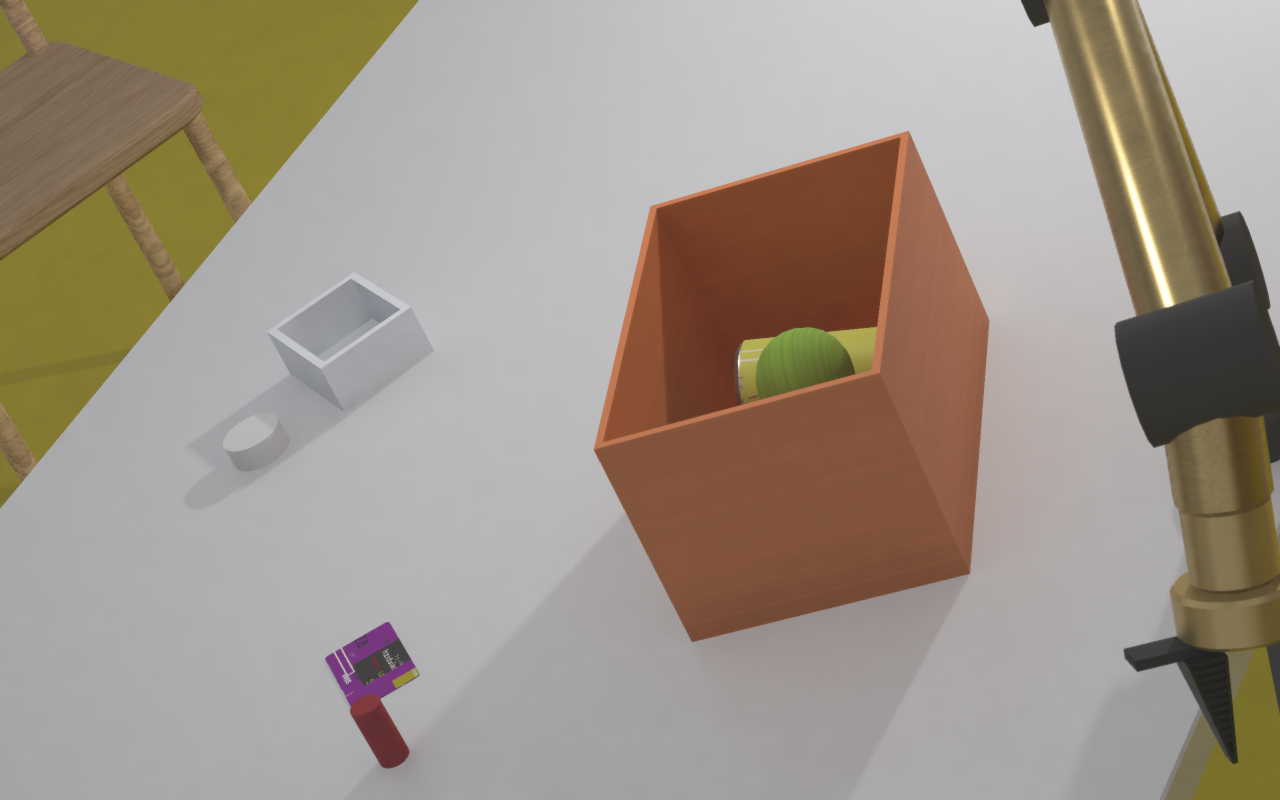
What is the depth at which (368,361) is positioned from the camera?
274.5 cm

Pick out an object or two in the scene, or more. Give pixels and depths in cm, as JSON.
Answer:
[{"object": "card", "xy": [372, 664], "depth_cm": 242.6}, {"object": "cap", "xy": [256, 442], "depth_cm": 272.1}]

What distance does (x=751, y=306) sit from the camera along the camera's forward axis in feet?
8.140

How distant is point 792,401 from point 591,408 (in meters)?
0.452

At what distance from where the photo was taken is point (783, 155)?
2802mm

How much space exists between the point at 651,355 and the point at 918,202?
215 mm

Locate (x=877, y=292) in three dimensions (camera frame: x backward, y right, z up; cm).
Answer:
(-246.0, 17.3, 7.8)

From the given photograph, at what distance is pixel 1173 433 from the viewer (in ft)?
5.475

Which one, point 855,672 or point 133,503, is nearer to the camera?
point 855,672

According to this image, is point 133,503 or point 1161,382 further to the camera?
point 133,503

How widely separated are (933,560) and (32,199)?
185.2cm

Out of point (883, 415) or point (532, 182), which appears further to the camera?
point (532, 182)

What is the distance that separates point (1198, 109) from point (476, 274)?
635 millimetres

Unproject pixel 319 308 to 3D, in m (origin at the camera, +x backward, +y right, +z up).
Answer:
(-2.828, -0.269, 0.077)

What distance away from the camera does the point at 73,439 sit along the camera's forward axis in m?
2.903

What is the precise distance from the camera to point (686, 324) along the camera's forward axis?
2.438m

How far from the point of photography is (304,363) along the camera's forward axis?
276.6cm

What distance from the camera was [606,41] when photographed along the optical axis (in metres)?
3.121
